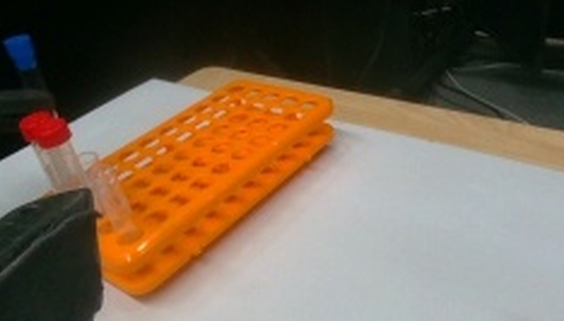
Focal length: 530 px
farther from viewpoint the spot at (553, 126) vs the spot at (524, 240): The spot at (553, 126)
estimated depth of the spot at (249, 184): 41.9 cm
the spot at (362, 59) distance from viewpoint: 171.1 cm
